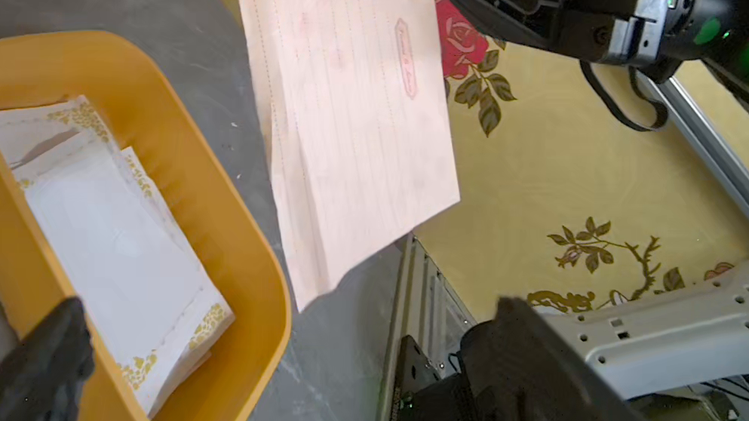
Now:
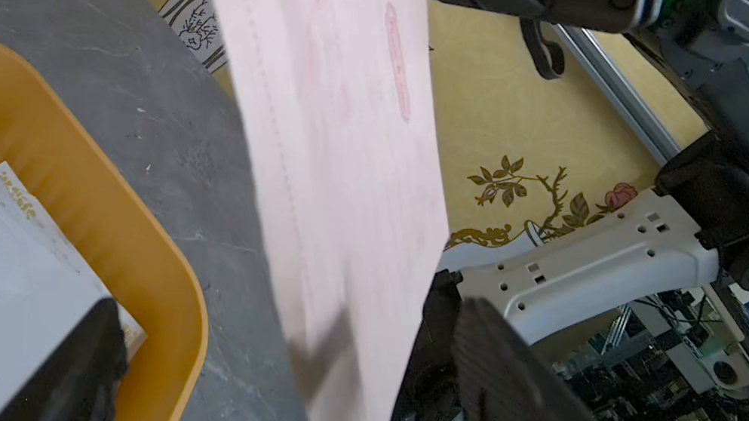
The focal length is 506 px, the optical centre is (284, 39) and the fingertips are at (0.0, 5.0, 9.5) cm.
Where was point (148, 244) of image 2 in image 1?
[242, 236]
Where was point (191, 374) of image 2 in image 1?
[272, 359]
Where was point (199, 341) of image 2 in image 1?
[282, 330]
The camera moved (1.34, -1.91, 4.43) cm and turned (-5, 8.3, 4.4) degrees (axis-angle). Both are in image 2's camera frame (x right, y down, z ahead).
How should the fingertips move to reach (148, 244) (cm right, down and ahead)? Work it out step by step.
Same point in image 1: (242, 236)
Lens distortion: small
With the camera's turn undone = (242, 236) rotated by (5, -8.3, -4.4) degrees = (183, 195)
Disparity in y = 195 - 244 = -49 px
Pixels from centre = 195 - 39 = 156 px
Depth = (focal length * move down - pixels from centre * move ahead) / disparity = (506 * (-1.91) - 156 * 4.43) / (-49) = (-966.46 - 691.08) / (-49) = -1657.54 / (-49) = 33.8 cm
Right of the camera ~ -9.1 cm
Down from the camera ~ 12.8 cm
From the fingertips = (right, down, depth) - fingertips = (-9.1, 12.8, 33.8) - (0.0, 5.0, 9.5) = (-9.1, 7.8, 24.3) cm
Would closing now pinch that exact spot? no
